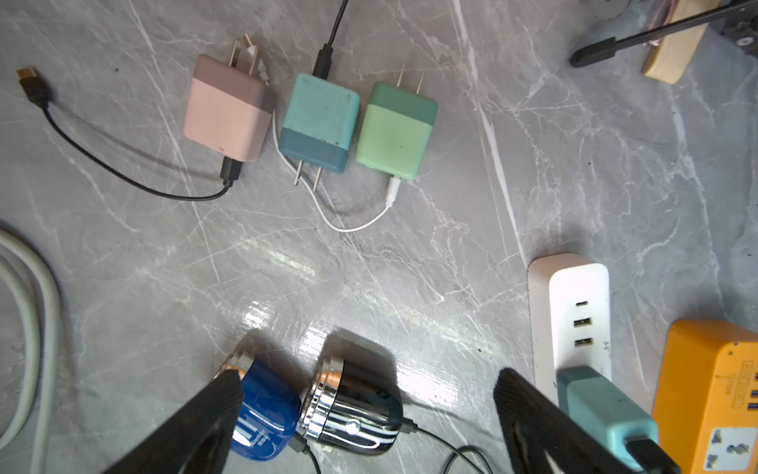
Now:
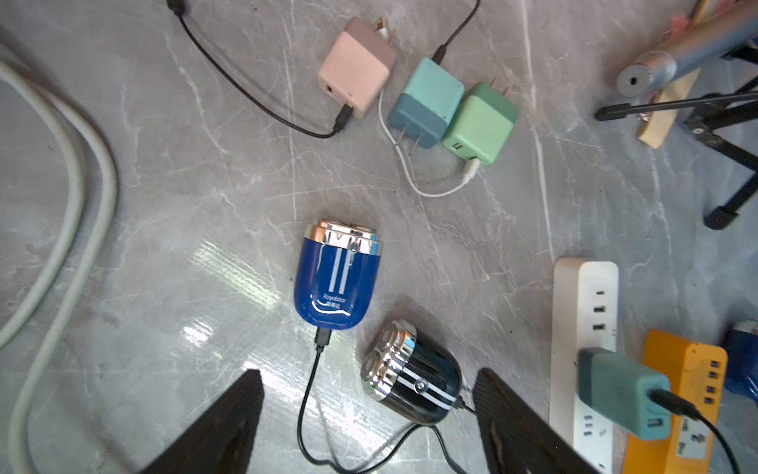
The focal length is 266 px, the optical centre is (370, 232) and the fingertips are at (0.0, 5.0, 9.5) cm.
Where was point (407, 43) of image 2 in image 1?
[292, 49]
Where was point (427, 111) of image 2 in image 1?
[315, 142]
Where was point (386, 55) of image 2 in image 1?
[248, 91]
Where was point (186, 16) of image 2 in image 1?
[53, 105]
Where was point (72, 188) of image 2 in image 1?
[17, 299]
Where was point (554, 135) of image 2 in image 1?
[510, 108]
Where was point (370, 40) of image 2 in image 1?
[225, 79]
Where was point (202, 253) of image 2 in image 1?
[145, 328]
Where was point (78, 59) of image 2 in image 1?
out of view
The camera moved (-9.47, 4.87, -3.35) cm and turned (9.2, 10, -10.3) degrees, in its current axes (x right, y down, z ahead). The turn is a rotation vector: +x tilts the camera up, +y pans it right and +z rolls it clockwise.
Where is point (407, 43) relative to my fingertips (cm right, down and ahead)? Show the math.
Match in image 1: (292, 49)
Lens distortion: small
With the camera's turn undone = (292, 49) rotated by (-9.2, -10, 10.3) degrees = (279, 84)
Parallax in x = 279 - 407 = -128 px
Pixels from centre = 279 - 370 = -91 px
Depth = (focal length * move right - pixels from centre * move ahead) / parallax = (266 * (-9.47) - (-91) * (-3.35)) / (-128) = (-2519.02 - 304.85) / (-128) = -2823.87 / (-128) = 22.1 cm
Right of the camera ≈ 3.1 cm
Down from the camera ≈ -14.8 cm
From the fingertips = (right, down, depth) - fingertips = (3.1, -14.8, 22.1) - (0.0, 5.0, 9.5) = (3.1, -19.8, 12.6) cm
Between the fingers? no
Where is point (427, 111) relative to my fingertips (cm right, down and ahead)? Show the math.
Match in image 1: (315, 142)
Lens distortion: small
With the camera's turn undone = (315, 142) rotated by (-9.2, -10, 10.3) degrees = (282, 172)
Parallax in x = 282 - 427 = -145 px
Pixels from centre = 282 - 370 = -88 px
Depth = (focal length * move right - pixels from centre * move ahead) / parallax = (266 * (-9.47) - (-88) * (-3.35)) / (-145) = (-2519.02 - 294.8) / (-145) = -2813.82 / (-145) = 19.4 cm
Right of the camera ≈ 4.2 cm
Down from the camera ≈ -8.3 cm
From the fingertips = (right, down, depth) - fingertips = (4.2, -8.3, 19.4) - (0.0, 5.0, 9.5) = (4.2, -13.3, 9.9) cm
Between the fingers? no
